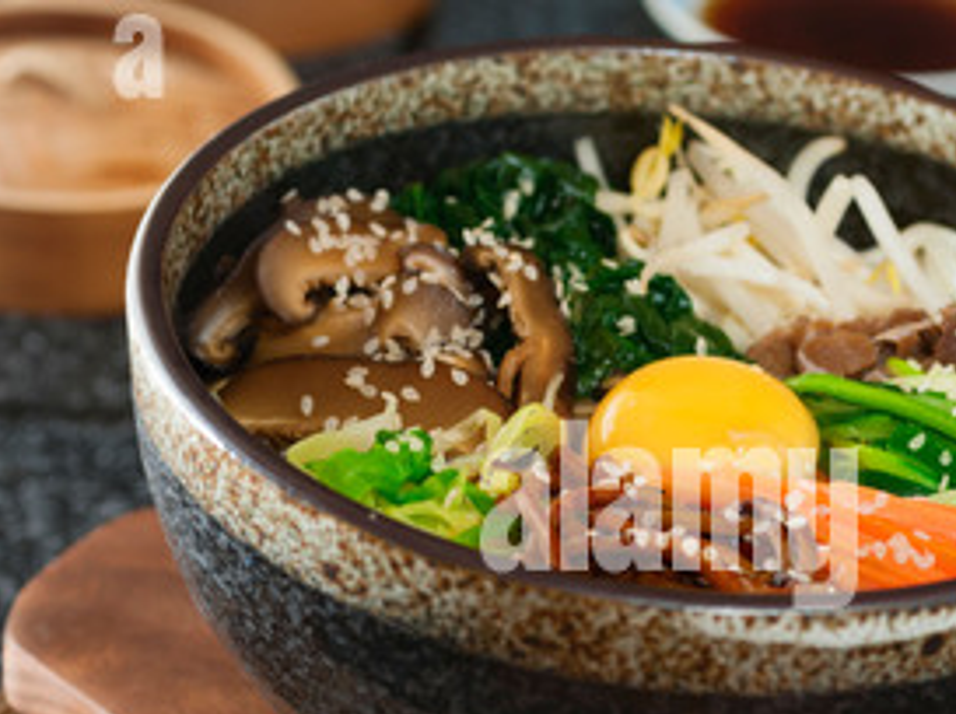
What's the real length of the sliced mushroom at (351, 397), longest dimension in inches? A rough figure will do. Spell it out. Two inches.
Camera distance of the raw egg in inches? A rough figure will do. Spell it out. Eighteen inches.
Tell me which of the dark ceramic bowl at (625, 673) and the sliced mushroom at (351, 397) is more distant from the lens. The sliced mushroom.
